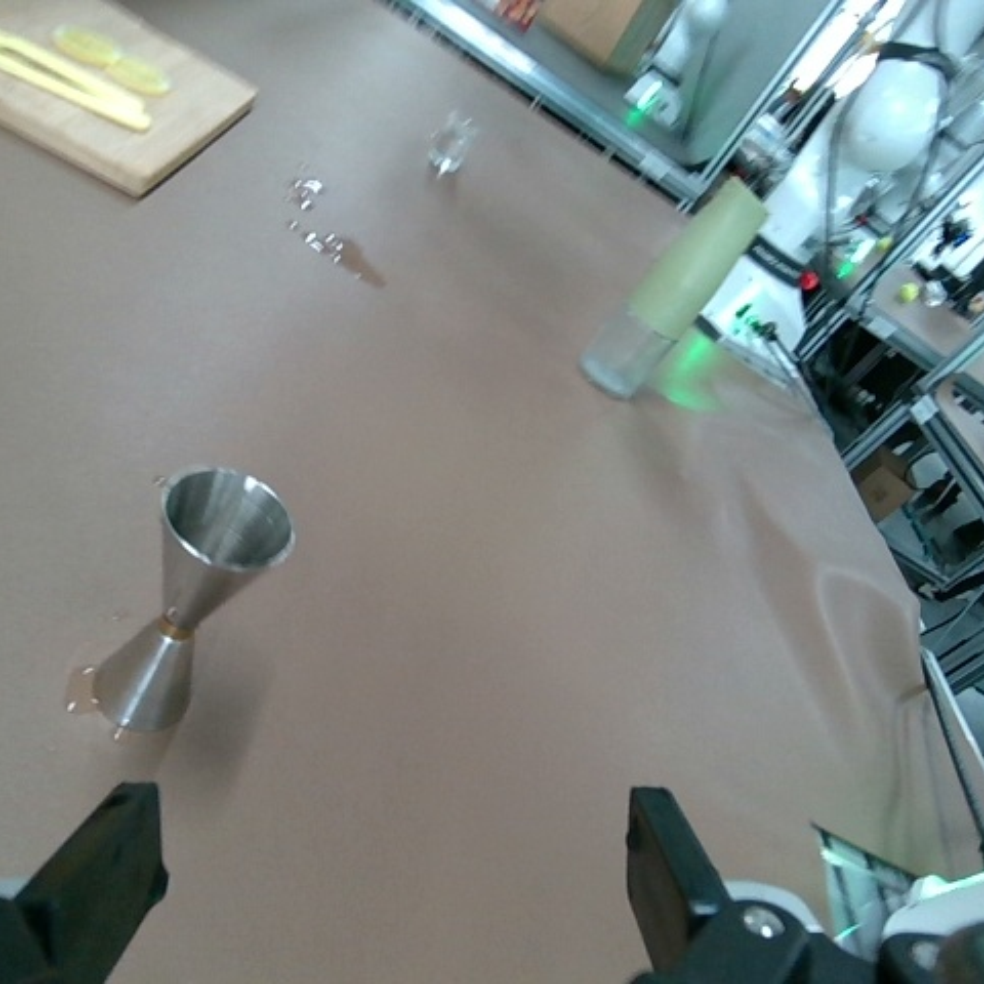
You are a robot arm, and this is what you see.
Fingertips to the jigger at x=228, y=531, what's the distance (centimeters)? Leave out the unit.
16.0

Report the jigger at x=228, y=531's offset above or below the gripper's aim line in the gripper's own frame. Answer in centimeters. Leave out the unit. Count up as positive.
3.9

